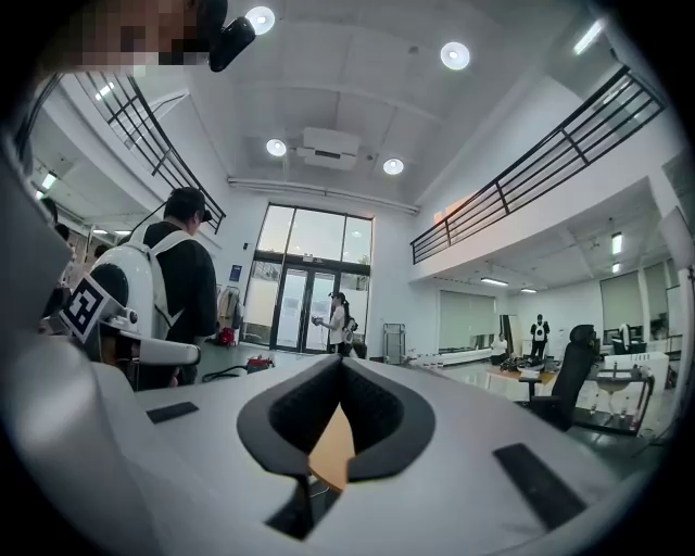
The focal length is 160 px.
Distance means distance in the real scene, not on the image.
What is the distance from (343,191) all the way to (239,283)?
3.808 metres

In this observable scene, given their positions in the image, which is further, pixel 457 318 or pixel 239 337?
pixel 457 318

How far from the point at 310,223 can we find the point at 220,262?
9.121 ft

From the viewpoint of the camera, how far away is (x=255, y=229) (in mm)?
4256

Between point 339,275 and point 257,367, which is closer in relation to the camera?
point 257,367

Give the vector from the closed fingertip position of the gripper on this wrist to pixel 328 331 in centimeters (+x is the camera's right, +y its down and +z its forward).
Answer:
(-37.1, 142.0, 411.2)

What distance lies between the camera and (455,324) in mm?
4785

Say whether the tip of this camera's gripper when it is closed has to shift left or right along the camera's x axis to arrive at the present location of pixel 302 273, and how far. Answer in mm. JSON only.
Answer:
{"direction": "left", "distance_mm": 1104}

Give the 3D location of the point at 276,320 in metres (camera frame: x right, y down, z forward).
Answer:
(-1.746, 1.175, 4.072)

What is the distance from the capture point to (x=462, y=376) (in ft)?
10.887

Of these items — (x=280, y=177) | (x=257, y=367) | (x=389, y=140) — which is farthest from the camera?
(x=280, y=177)

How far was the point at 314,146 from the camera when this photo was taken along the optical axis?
336.9 cm

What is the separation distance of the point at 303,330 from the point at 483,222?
469.2 cm

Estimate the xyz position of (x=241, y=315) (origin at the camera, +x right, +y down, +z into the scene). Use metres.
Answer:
(-2.418, 0.938, 3.517)

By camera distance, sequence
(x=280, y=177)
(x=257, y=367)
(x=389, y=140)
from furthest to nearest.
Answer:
(x=280, y=177) > (x=389, y=140) > (x=257, y=367)

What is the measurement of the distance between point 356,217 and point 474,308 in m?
5.344

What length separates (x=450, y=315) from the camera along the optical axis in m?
4.805

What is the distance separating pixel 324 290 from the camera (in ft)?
14.611

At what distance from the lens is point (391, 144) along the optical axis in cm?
374.3

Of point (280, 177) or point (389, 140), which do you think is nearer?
point (389, 140)

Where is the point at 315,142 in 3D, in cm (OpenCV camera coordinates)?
(-65.4, -321.7, 328.1)

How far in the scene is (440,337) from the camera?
4.578 m

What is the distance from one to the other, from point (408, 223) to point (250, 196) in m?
5.114

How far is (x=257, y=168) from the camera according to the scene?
4456mm

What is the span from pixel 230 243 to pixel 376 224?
4288 millimetres

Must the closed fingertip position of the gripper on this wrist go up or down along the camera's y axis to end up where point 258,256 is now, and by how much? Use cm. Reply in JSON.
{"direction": "up", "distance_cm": 60.1}

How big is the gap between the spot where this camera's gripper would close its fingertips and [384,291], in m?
4.513
